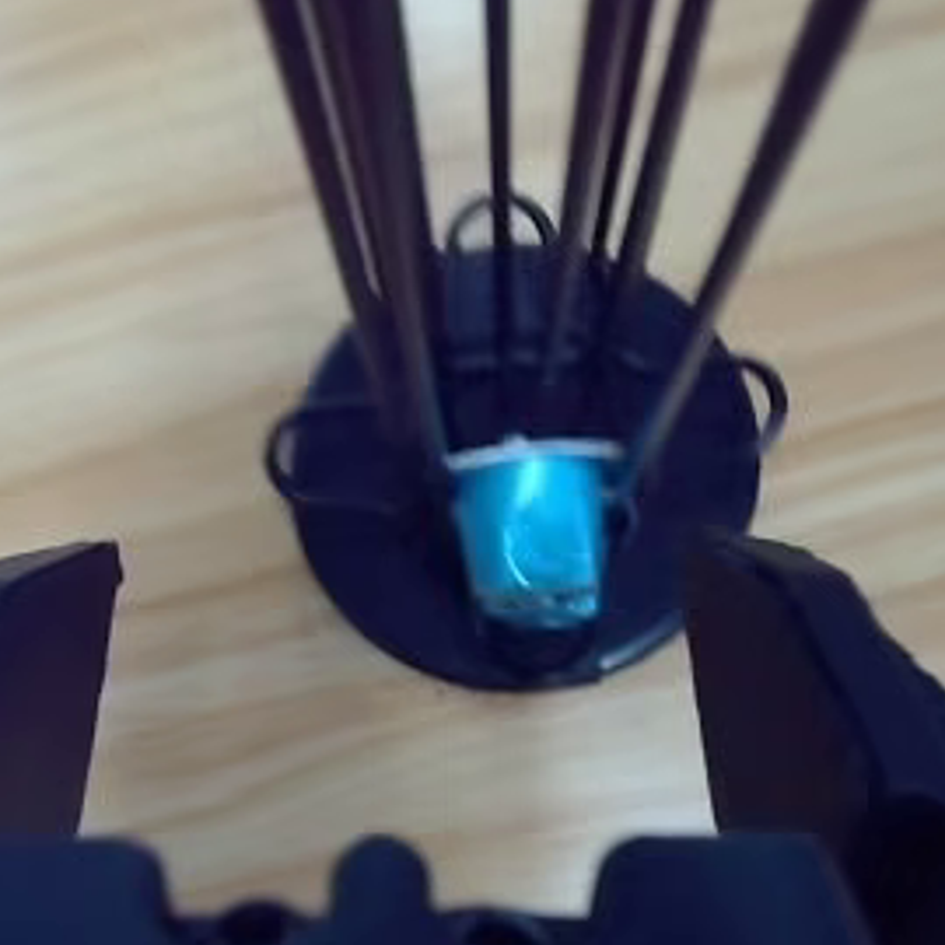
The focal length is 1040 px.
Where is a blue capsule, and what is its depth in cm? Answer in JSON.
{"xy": [526, 533], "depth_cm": 17.6}
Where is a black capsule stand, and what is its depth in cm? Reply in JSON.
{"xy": [400, 572], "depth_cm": 24.1}
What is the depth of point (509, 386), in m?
0.239
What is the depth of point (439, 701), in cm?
24.4
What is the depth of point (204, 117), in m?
0.280
